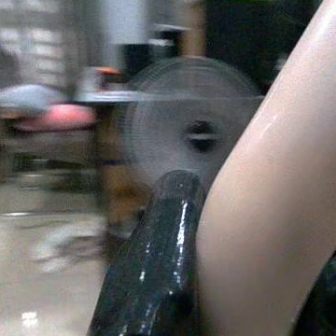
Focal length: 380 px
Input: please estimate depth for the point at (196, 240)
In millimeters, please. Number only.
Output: 67
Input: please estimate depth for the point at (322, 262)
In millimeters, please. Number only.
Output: 59
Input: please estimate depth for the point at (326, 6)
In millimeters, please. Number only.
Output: 63
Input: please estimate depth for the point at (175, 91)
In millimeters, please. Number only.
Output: 986
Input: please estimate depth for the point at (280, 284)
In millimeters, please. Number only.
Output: 59
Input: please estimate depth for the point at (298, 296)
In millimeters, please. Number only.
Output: 61
